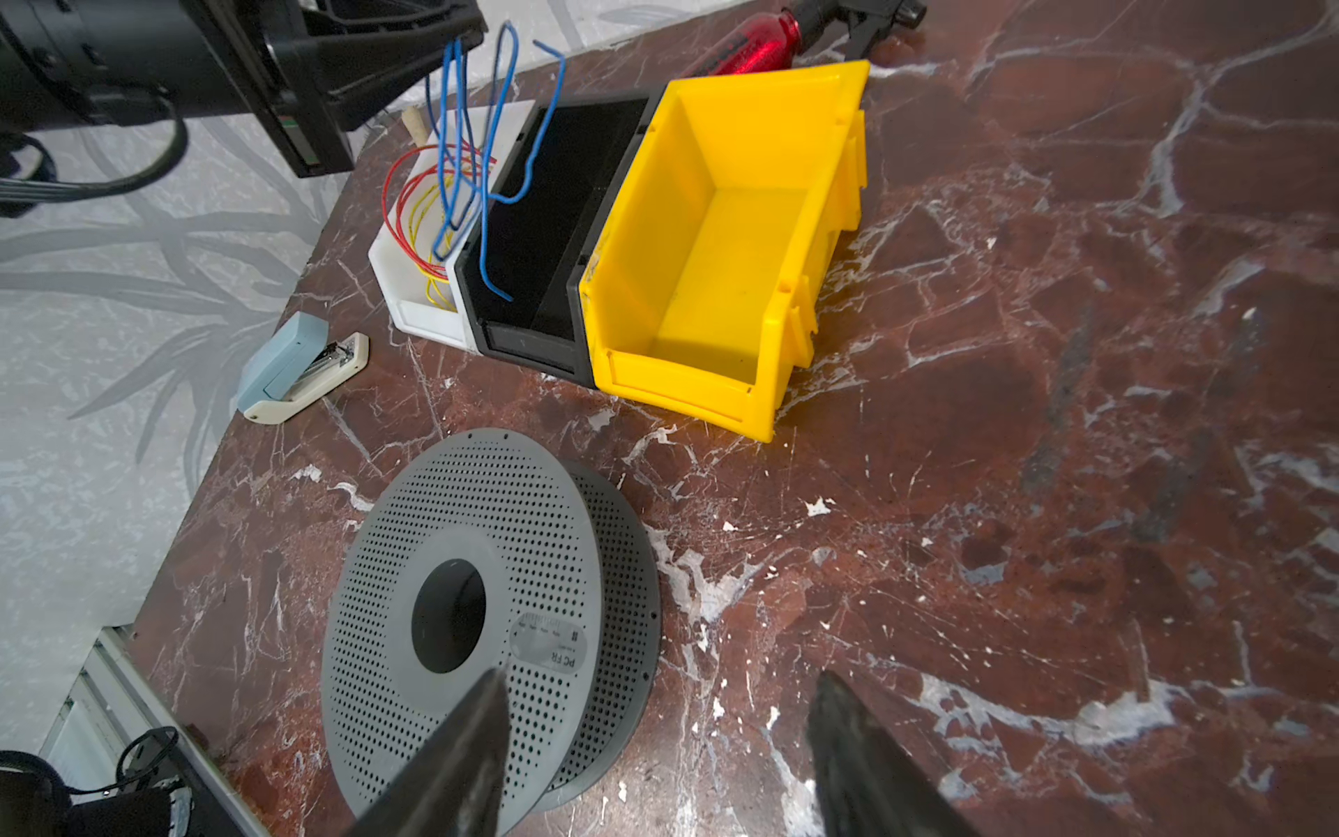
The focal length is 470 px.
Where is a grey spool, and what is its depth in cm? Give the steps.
Location: (485, 507)
Edge pixels: (331, 609), (658, 652)
Apparent size = sqrt((658 - 331)**2 + (652 - 609)**2) = 330 px
Actual size ~ 20.6 cm
Distance from the camera = focal length * actual size / apparent size = 470 * 20.6 / 330 = 29.3 cm
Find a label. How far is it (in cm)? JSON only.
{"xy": [546, 637], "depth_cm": 22.4}
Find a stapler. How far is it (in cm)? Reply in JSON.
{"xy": [300, 367], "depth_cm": 47.1}
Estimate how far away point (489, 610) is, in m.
0.246
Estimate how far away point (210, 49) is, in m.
0.169
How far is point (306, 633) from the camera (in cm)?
40.3
